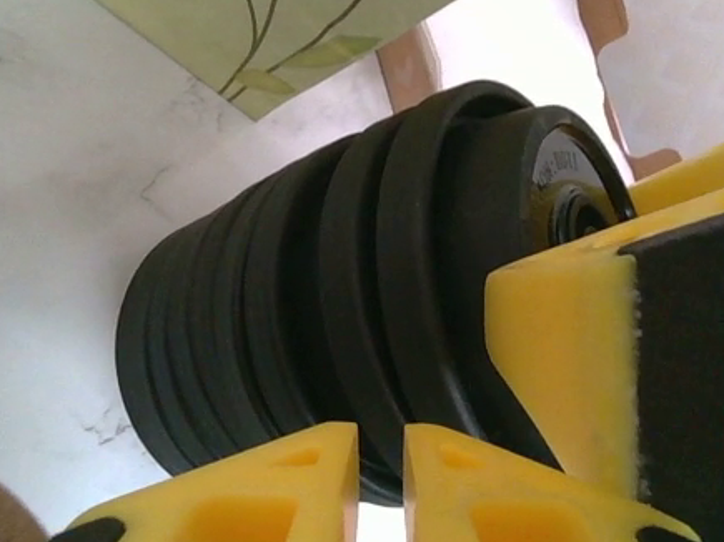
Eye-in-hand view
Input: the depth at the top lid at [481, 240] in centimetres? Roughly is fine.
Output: 10 cm
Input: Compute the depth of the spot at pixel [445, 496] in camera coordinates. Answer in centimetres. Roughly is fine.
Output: 7 cm
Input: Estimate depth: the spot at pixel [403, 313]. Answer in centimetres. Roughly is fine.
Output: 11 cm
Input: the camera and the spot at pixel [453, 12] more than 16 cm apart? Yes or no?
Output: yes
